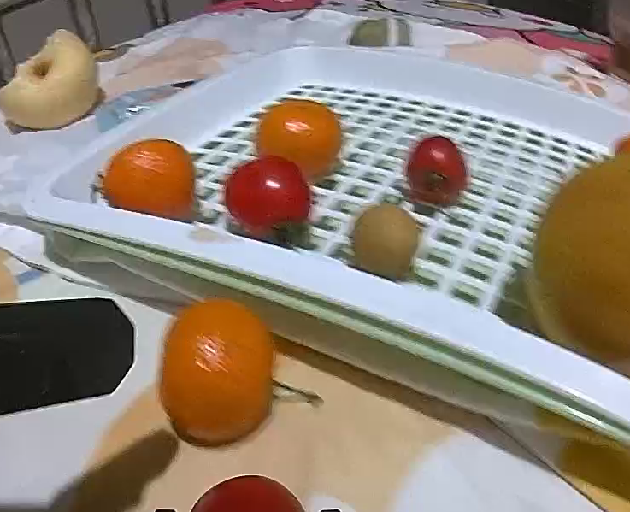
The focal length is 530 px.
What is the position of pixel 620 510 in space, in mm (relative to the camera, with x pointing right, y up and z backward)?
(93, -66, -122)

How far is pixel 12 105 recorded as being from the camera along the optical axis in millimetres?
349

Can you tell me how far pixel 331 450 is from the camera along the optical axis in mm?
143

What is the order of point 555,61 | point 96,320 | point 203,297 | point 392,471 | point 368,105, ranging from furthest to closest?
point 555,61 > point 368,105 > point 203,297 > point 392,471 > point 96,320

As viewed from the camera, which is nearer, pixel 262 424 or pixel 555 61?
pixel 262 424

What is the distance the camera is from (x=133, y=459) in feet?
0.469

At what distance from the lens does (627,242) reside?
4.61 inches

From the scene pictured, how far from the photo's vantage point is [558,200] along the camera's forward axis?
0.142 metres

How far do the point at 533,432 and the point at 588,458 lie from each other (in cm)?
2.0

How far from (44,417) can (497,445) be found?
149 millimetres

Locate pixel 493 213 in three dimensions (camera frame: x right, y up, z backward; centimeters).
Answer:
(7.9, 2.2, -22.5)

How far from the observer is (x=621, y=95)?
37.3 centimetres

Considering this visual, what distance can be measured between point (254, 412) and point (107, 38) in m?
0.723

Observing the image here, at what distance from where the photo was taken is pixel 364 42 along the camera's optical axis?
472mm

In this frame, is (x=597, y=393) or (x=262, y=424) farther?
(x=262, y=424)

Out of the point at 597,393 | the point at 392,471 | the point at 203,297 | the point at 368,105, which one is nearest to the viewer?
the point at 597,393

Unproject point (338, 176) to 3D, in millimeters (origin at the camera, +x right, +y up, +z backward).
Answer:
(12, 38, -249)

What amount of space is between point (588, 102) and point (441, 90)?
97 millimetres

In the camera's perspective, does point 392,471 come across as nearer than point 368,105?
Yes

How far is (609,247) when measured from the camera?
0.121m

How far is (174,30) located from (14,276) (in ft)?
1.430

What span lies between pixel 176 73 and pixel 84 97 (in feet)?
0.271

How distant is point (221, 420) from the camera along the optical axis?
0.435 feet
